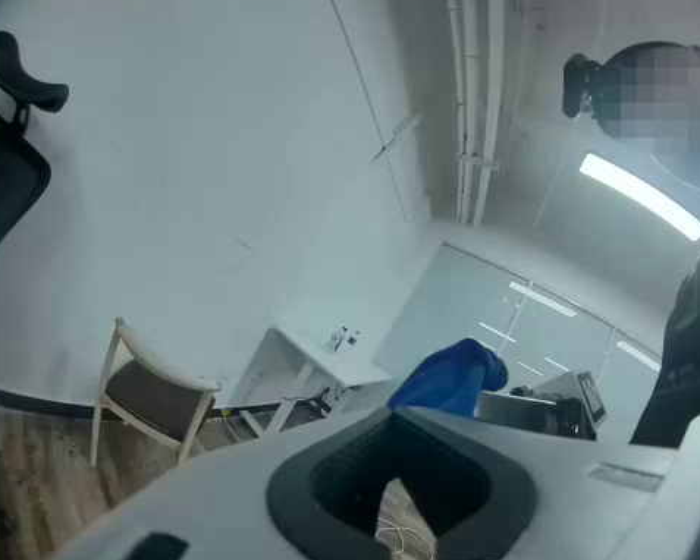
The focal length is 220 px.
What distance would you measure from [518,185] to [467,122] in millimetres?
1184

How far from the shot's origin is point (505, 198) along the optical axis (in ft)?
7.015

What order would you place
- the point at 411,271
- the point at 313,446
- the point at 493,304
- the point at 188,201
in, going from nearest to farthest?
the point at 313,446, the point at 188,201, the point at 493,304, the point at 411,271

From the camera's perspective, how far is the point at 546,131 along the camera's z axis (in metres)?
1.313

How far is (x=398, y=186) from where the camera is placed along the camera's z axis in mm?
1769

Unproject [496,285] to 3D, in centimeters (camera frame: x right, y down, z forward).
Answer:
(145.2, 2.5, 191.5)

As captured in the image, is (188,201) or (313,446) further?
(188,201)

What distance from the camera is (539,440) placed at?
49 mm

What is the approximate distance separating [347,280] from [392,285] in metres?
0.725

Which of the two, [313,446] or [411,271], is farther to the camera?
[411,271]

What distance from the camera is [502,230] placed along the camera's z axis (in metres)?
2.080

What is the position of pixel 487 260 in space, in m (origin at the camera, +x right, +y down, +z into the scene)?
(1.415, -0.234, 2.031)

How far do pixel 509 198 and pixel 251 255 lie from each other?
2647 millimetres

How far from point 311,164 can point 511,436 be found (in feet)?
4.247

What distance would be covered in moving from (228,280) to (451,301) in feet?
6.210

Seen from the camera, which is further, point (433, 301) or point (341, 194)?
point (433, 301)

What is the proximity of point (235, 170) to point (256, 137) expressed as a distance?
168 millimetres

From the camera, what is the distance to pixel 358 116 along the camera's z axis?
118.4cm

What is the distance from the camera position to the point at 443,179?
2.296 m

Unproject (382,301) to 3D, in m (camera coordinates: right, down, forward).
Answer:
(0.335, 0.221, 2.285)

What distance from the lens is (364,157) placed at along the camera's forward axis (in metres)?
1.368

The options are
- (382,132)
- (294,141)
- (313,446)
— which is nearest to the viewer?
(313,446)

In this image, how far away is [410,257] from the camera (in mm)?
2393
